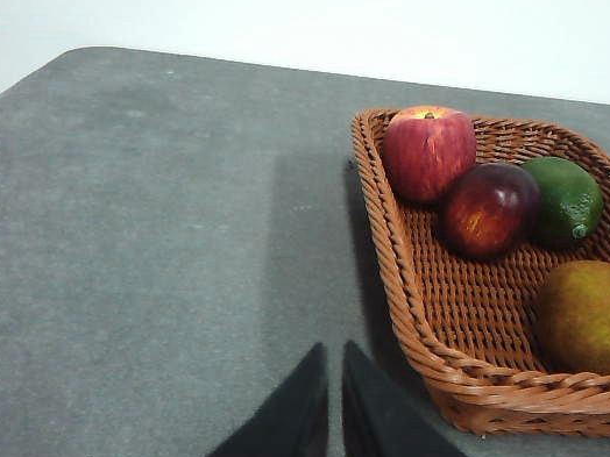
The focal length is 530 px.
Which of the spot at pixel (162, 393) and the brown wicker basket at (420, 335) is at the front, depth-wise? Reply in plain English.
The brown wicker basket at (420, 335) is closest.

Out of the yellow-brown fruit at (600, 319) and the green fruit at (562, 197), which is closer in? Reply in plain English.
The yellow-brown fruit is nearer.

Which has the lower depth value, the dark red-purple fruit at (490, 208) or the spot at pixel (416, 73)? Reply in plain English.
The dark red-purple fruit at (490, 208), I think.

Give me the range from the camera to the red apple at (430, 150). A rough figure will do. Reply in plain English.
Maybe 36 centimeters.

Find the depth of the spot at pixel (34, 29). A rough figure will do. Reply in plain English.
About 67 centimeters.

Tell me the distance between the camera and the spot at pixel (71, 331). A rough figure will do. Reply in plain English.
Roughly 28 centimeters from the viewpoint.

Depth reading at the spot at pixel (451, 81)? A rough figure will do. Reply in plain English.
About 71 centimeters.

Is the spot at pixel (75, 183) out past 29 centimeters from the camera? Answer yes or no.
Yes.

